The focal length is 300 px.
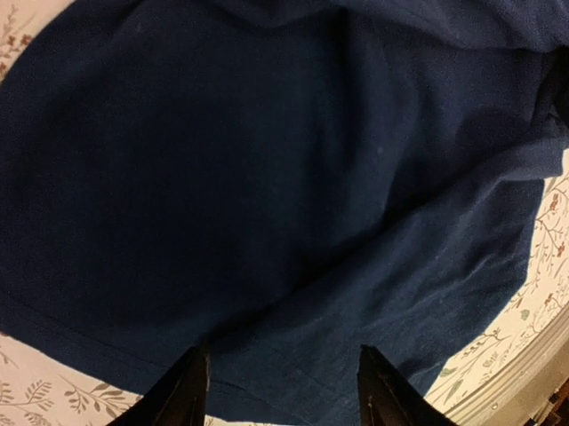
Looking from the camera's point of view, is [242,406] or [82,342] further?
[242,406]

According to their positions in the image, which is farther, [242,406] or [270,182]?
[242,406]

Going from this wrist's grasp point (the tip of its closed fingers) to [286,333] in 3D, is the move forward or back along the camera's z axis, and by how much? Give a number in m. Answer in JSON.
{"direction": "forward", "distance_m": 0.025}

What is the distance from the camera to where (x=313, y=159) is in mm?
105

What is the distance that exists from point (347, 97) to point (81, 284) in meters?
0.121

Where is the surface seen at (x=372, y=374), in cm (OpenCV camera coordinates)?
(2.7, 4.9, 7.8)

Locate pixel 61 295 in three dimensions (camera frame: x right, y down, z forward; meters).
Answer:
(-0.088, 0.035, 0.096)

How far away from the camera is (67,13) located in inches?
2.73

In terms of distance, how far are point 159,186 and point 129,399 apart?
11.3 centimetres

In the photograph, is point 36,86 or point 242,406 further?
point 242,406

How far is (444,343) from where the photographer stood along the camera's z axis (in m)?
0.149

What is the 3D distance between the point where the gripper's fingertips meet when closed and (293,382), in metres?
0.051

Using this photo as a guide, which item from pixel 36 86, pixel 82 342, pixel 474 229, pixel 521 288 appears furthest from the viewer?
pixel 521 288

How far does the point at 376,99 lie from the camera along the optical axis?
9.6 cm

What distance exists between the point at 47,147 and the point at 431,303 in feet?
0.592

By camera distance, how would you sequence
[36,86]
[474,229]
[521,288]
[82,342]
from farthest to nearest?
[521,288]
[474,229]
[82,342]
[36,86]

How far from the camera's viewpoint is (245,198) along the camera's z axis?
0.340 feet

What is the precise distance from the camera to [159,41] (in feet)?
0.265

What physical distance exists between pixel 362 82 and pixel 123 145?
0.270 feet

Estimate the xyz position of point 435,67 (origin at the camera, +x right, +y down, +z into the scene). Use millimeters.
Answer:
(63, -58, 104)

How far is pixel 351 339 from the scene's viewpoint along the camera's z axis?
5.19 inches

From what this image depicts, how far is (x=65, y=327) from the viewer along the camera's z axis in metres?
0.099

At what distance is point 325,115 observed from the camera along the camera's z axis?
0.101 meters

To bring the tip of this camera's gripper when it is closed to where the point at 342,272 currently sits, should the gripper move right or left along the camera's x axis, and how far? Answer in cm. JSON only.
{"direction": "right", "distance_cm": 2.3}

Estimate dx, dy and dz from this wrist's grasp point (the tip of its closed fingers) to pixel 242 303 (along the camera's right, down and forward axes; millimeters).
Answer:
(-16, -15, 21)

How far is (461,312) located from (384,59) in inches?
5.61

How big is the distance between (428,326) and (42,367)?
0.201 meters
